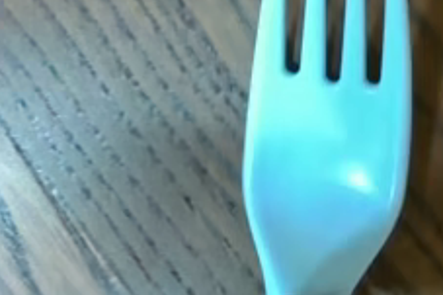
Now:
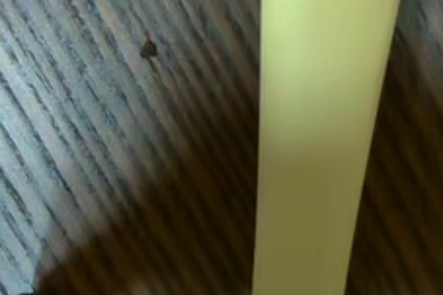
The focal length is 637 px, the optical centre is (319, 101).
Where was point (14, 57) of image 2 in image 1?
out of view
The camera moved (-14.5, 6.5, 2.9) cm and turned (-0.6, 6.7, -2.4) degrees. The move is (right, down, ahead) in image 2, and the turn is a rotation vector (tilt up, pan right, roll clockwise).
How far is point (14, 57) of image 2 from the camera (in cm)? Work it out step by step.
Match in image 1: out of view, so can't triangulate
Depth by eye ≈ 8.7 cm
